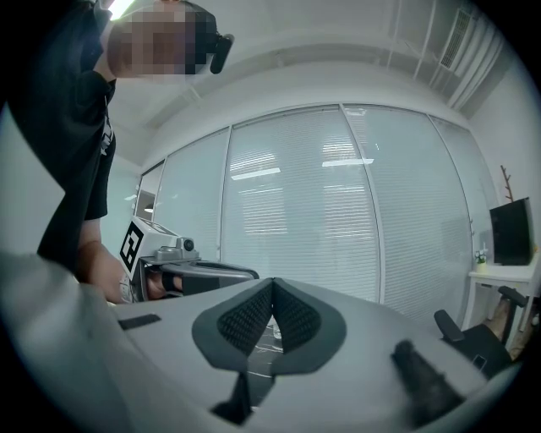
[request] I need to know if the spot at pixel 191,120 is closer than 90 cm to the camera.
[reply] No.
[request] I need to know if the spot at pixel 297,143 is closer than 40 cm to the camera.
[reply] No.
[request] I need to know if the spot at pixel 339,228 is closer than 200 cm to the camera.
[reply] Yes.
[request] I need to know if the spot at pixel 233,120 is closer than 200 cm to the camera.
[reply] Yes.
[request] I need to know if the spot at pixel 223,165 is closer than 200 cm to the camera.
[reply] Yes.
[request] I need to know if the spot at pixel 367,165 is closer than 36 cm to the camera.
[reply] No.
